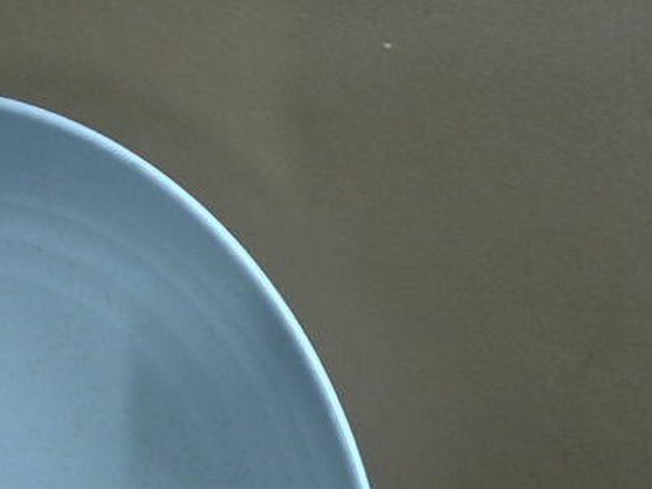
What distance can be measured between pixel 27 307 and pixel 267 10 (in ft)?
0.30

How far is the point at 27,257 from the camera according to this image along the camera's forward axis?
183 millimetres

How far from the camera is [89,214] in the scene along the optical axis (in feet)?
0.58

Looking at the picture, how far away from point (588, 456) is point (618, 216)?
0.171ft

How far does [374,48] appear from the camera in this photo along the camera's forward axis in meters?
0.17

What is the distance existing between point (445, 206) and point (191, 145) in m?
0.06

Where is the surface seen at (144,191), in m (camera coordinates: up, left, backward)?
(0.012, 0.041, -0.172)

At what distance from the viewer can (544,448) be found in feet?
0.55

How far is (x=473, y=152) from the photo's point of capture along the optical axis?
0.562ft

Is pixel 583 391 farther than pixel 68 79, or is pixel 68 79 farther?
pixel 68 79

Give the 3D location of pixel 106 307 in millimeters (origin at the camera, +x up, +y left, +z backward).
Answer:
(-15, 52, -180)

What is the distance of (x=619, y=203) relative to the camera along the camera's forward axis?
0.17 meters

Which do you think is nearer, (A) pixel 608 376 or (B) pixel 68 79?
(A) pixel 608 376

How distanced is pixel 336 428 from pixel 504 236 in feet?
0.18

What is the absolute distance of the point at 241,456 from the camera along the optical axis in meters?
0.17

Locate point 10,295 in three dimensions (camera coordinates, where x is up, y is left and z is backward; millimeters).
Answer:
(-12, 77, -185)

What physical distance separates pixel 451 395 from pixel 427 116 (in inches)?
2.49

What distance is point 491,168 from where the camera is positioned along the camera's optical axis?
17.1 cm

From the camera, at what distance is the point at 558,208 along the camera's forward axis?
168 millimetres
